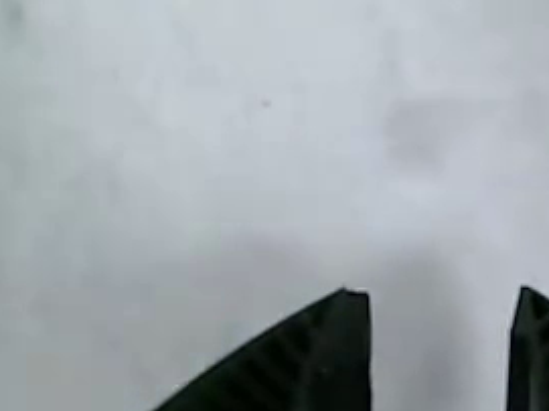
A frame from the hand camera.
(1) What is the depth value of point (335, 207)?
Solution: Somewhere near 14.9 centimetres.
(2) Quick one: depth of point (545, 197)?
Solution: It's roughly 14.0 centimetres from the lens.
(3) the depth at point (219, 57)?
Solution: About 15.7 centimetres.
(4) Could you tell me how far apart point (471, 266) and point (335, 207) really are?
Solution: Best guess: 2.4 centimetres.
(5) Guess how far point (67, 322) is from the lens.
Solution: The camera is 15.9 centimetres from point (67, 322).
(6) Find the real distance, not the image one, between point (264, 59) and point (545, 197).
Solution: Around 5.2 centimetres, point to point.
